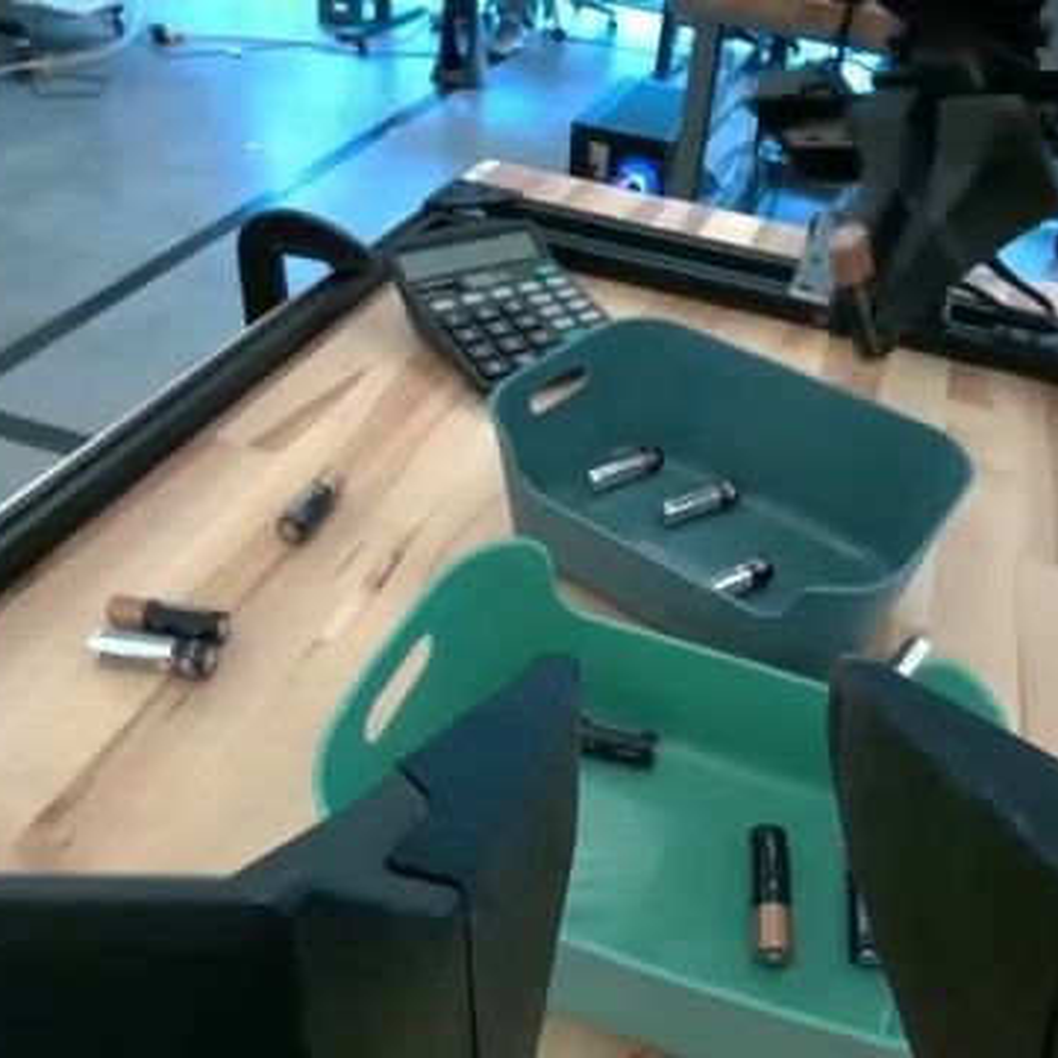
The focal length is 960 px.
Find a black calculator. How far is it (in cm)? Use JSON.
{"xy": [495, 307], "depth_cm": 61.9}
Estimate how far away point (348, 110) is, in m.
3.661
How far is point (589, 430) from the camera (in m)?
0.517
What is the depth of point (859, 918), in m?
0.331
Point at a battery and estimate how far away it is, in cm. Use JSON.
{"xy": [142, 650], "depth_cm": 38.8}
